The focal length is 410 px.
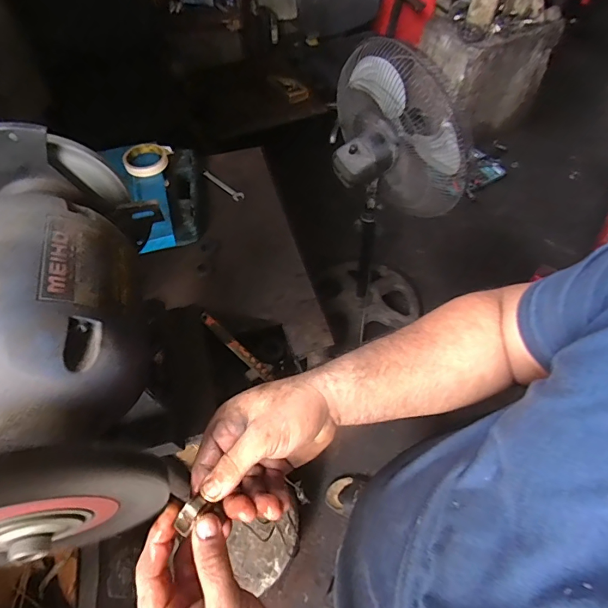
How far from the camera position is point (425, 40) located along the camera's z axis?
82.68 inches

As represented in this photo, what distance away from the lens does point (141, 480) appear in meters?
0.23

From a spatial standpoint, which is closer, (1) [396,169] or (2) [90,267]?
(2) [90,267]

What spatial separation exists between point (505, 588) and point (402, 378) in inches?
6.14

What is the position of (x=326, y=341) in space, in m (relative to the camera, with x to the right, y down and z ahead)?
(0.041, 0.070, 0.774)

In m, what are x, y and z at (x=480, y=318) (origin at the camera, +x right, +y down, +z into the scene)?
(0.163, 0.014, 0.383)

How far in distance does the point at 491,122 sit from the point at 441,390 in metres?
2.42

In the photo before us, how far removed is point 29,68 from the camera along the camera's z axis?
205.4 centimetres

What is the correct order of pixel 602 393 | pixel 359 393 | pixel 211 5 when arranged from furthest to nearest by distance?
pixel 211 5
pixel 359 393
pixel 602 393

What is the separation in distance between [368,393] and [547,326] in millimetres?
149

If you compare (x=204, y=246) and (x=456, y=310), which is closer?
(x=456, y=310)

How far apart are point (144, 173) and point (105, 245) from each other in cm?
67.9

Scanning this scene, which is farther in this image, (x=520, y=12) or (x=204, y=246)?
(x=520, y=12)

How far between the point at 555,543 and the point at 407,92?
1.03 metres

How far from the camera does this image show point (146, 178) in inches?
35.72

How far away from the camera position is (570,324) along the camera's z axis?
11.54 inches

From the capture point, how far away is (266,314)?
33.39 inches

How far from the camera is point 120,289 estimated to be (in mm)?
299

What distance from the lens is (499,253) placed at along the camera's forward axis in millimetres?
2090

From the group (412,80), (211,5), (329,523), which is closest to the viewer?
(412,80)

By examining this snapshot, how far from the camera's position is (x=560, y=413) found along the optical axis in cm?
24.5

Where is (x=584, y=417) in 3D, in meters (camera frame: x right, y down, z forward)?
(0.155, 0.063, 0.229)

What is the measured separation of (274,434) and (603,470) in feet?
0.64
